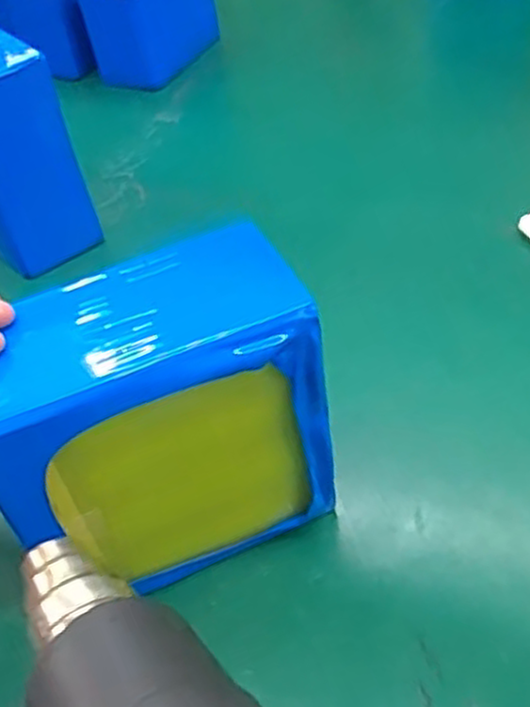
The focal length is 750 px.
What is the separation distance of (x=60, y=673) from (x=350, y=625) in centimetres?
17.5

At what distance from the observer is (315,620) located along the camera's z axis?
34.4 cm

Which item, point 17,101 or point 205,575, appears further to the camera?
point 17,101

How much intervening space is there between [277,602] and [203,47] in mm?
666

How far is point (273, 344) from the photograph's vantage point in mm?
300

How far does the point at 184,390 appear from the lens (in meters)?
0.294

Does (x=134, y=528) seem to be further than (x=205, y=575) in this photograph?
No

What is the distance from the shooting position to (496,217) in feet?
1.867

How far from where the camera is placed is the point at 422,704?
0.311m

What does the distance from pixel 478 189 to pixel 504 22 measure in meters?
0.325

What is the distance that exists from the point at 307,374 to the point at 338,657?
13.2 centimetres

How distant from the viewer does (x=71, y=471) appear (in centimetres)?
29.8

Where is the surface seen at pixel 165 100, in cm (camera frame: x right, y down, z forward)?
(-9.9, -25.1, 78.8)

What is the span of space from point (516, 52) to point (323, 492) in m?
0.588

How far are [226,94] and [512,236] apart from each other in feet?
1.168

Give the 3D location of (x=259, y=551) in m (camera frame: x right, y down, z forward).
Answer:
(-0.003, 0.103, 0.380)

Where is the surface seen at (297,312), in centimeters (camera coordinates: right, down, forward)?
(1.3, -1.6, 30.2)

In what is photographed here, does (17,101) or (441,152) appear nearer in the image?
(17,101)

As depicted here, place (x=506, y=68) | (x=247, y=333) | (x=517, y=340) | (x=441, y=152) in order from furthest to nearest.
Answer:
(x=506, y=68) > (x=441, y=152) > (x=517, y=340) > (x=247, y=333)

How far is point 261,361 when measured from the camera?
0.301m

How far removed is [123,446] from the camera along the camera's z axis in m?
0.302

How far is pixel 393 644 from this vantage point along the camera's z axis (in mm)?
332

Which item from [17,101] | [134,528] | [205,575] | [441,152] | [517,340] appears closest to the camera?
[134,528]
